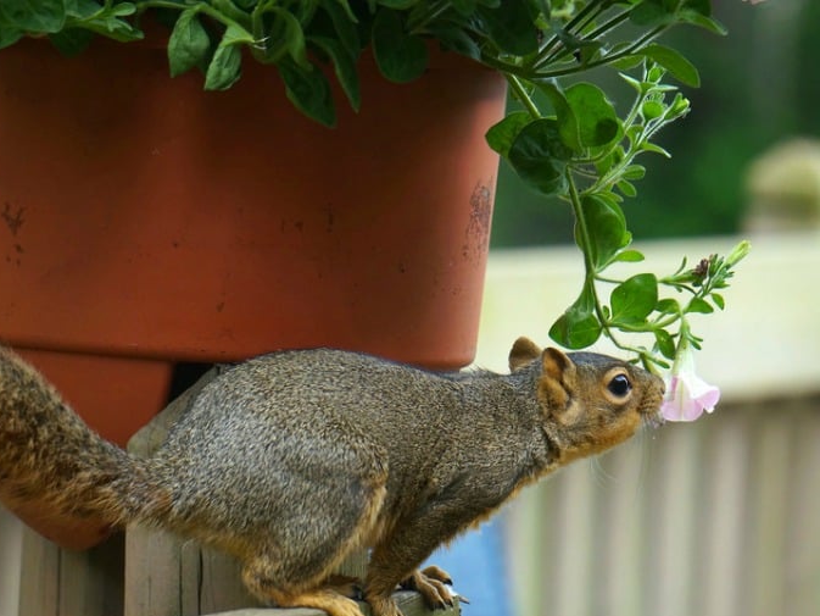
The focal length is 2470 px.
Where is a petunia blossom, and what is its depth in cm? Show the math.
Location: (687, 392)
Opposite edges: (686, 348), (689, 421)
Size in the image = sqrt((689 - 686)**2 + (421 - 348)**2) = 73 px
Actual size ~ 3.3 cm
Distance = focal length * actual size / size in the image = 2470 * 3.3 / 73 = 111.7 cm
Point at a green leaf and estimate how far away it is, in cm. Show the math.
Location: (541, 156)
Opposite edges: (533, 121), (551, 193)
Size in the image = sqrt((551 - 533)**2 + (193 - 121)**2) = 74 px
Actual size ~ 3.2 cm
Distance = focal length * actual size / size in the image = 2470 * 3.2 / 74 = 106.8 cm
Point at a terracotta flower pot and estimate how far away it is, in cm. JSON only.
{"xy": [193, 216], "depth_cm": 106.8}
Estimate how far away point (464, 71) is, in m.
1.101
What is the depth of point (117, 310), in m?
1.074
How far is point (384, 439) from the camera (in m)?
1.095
